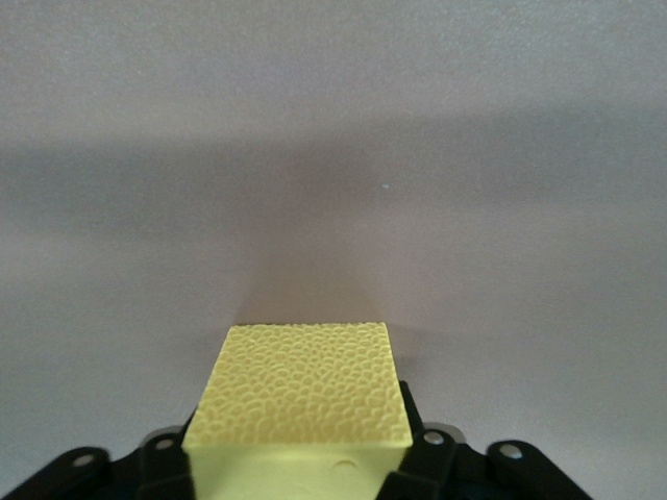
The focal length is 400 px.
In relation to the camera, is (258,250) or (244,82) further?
(258,250)

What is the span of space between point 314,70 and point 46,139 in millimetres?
92

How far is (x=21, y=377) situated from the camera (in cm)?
16.9

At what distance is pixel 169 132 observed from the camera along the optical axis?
0.437 ft

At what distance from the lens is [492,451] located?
0.343 ft

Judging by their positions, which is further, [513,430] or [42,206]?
[513,430]

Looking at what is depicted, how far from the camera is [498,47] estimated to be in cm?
12.4

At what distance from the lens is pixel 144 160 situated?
0.447ft

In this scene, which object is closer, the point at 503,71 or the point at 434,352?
the point at 503,71

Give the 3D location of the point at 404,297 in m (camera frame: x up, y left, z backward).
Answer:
(-0.018, -0.027, -0.155)

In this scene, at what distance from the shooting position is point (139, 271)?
15.1 cm

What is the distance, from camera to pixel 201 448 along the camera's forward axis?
0.330 feet

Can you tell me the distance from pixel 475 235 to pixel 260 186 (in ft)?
0.260

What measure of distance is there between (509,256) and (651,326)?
70 mm

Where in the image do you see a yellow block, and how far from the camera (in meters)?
[297,385], 0.120 meters

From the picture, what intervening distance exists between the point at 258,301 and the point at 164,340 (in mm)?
43

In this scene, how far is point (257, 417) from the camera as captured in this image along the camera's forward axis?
0.357ft

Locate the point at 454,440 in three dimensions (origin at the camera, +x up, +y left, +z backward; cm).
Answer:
(-5.3, -3.3, -11.2)
